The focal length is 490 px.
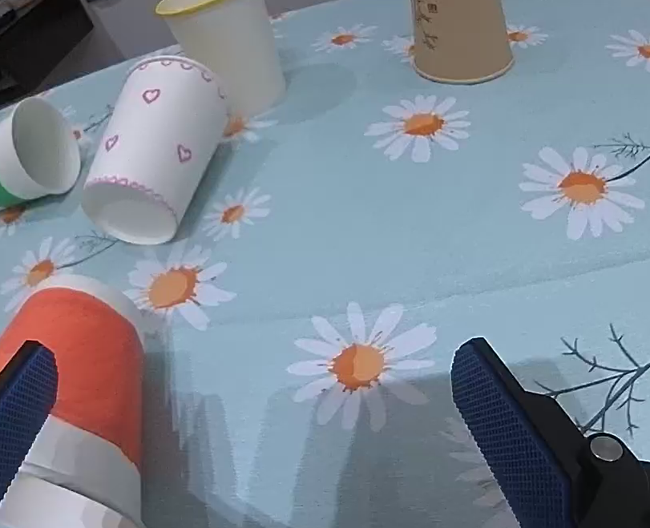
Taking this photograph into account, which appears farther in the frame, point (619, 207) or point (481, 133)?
point (481, 133)

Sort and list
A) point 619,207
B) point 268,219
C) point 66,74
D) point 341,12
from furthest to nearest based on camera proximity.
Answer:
point 66,74 > point 341,12 > point 268,219 > point 619,207

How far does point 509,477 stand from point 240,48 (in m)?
0.28

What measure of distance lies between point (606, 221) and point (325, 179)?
145 millimetres

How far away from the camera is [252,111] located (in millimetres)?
321

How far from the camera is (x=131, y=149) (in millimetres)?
225

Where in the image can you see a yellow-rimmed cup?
(226, 35)

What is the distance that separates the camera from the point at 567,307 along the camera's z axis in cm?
17.4

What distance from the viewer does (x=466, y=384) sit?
11.2cm

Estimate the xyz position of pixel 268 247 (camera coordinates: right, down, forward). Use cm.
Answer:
(-2.7, -0.8, 23.5)

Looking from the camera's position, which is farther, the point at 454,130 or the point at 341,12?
the point at 341,12

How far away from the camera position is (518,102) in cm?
26.3

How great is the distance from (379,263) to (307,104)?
0.15m

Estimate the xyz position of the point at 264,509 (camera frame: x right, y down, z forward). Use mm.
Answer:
(-17, 84, 152)

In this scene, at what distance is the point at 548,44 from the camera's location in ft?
0.97

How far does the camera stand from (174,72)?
0.25 meters

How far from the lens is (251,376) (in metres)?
0.19

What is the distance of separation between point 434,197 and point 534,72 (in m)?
0.13

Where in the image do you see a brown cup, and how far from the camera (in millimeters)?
(458, 7), 254 millimeters
